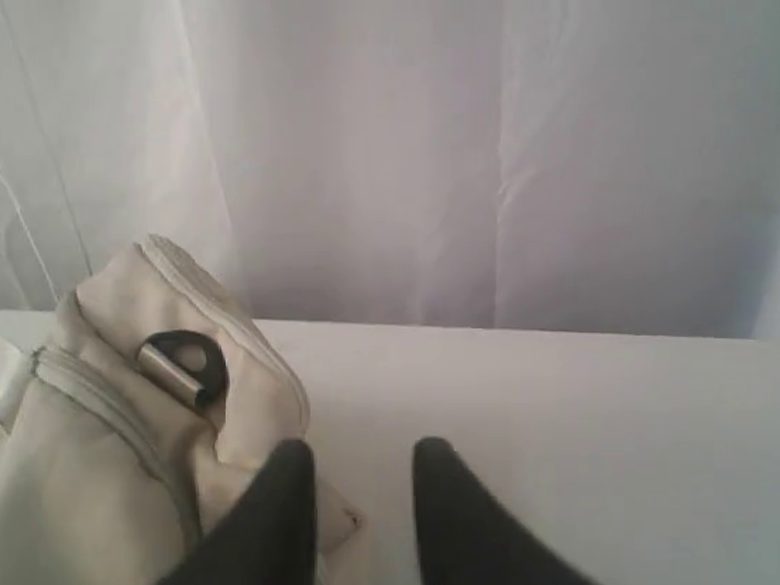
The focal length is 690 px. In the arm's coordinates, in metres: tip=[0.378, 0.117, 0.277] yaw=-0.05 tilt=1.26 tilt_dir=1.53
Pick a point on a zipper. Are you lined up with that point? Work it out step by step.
Zipper: at (68, 374)
Spot straight below the gripper: below the picture
Gap right in the picture ≈ -0.130 m
Gap up in the picture ≈ 0.157 m
Picture right, in the arm's axes = (cos(yaw), sin(yaw)) = (cos(-0.05), sin(-0.05)) = (0.999, -0.050)
Picture up, in the arm's axes = (-sin(yaw), cos(yaw)) = (0.050, 0.999)
Move = gap right × picture right + gap up × picture up = -0.130 × (0.999, -0.050) + 0.157 × (0.050, 0.999) = (-0.122, 0.163) m
New position = tip + move = (0.378, 0.117) + (-0.122, 0.163) = (0.256, 0.280) m
Distance to move = √((-0.122)² + 0.163²) = 0.204 m
Lined up (within 0.02 m)? 0.204 ≥ 0.02, so no
